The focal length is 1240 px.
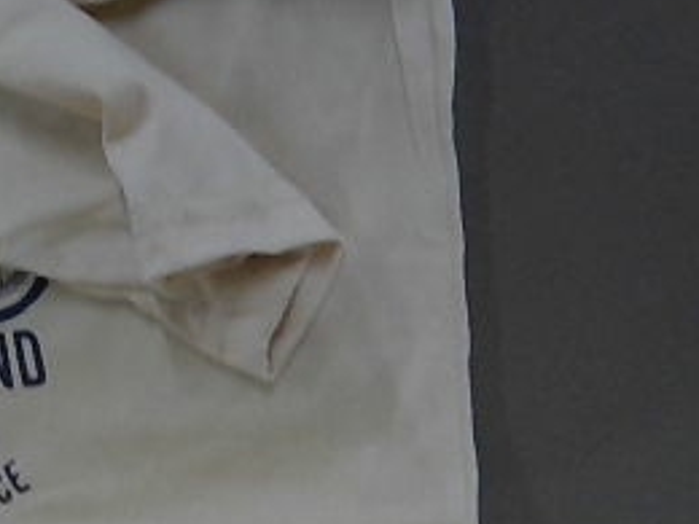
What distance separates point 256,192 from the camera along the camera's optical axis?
12.73 inches

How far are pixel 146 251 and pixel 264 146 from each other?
43 millimetres

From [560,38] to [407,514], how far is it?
0.126 m

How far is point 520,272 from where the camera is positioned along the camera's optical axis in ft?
1.035

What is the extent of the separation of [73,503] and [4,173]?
0.096m

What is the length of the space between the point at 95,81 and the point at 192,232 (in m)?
0.048

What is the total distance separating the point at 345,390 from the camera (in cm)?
32.7

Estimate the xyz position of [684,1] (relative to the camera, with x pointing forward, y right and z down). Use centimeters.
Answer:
(29.9, 7.6, -5.9)

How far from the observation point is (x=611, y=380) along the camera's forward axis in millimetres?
315

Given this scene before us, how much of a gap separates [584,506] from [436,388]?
4.7cm

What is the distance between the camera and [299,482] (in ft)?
1.093

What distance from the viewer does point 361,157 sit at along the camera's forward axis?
0.318 meters

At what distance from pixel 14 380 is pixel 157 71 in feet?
0.318

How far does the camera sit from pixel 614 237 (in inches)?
12.21

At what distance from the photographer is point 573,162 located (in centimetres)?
30.9

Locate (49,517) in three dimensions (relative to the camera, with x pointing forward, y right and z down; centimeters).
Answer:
(34.7, -8.6, 7.3)

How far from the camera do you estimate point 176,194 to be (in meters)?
0.327

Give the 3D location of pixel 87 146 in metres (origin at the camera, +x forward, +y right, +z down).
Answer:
(0.330, -0.070, -0.031)
